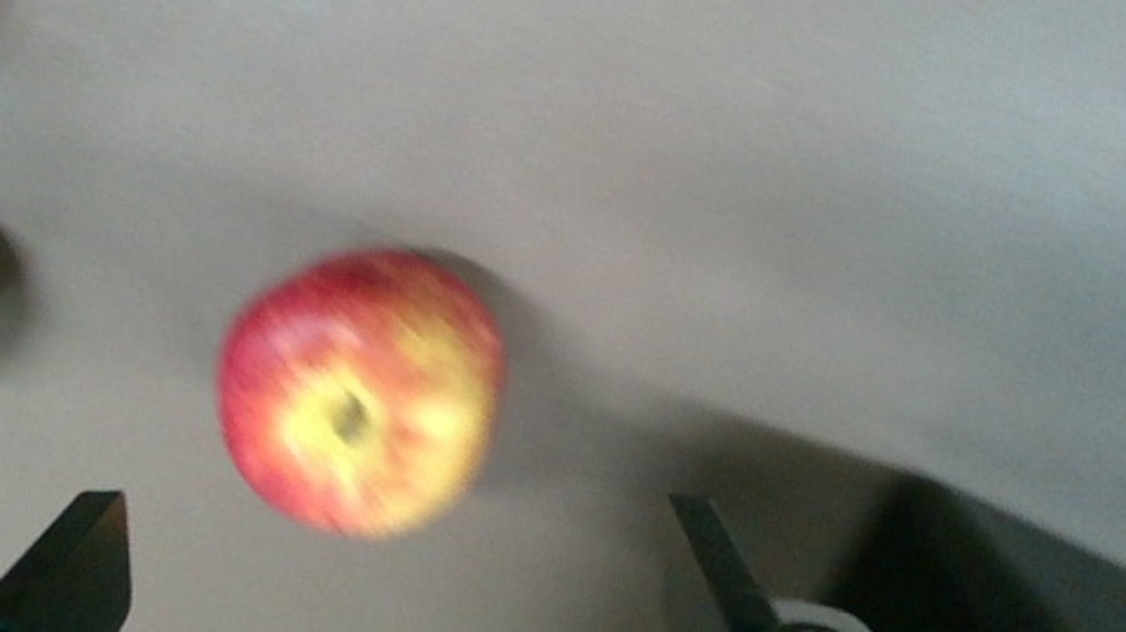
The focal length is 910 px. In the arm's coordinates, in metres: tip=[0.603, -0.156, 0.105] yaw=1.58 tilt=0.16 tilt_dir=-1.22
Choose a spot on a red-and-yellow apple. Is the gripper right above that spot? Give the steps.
Red-and-yellow apple: at (361, 392)
Where the gripper would land: (443, 432)
Offset right in the picture: about -0.019 m
Offset up in the picture: about 0.010 m
Picture right, in the arm's axes = (cos(yaw), sin(yaw)) = (cos(1.58), sin(1.58)) = (-0.009, 1.000)
Picture up, in the arm's axes = (-sin(yaw), cos(yaw)) = (-1.000, -0.009)
Move = offset right * picture right + offset up * picture up = -0.019 * (-0.009, 1.000) + 0.010 * (-1.000, -0.009) = (-0.010, -0.019) m
New position = tip + move = (0.603, -0.156) + (-0.010, -0.019) = (0.593, -0.175) m
Distance to move = sqrt((-0.010)^2 + (-0.019)^2) = 0.021 m
Lined up (within 0.02 m)? 0.021 >= 0.02, so no
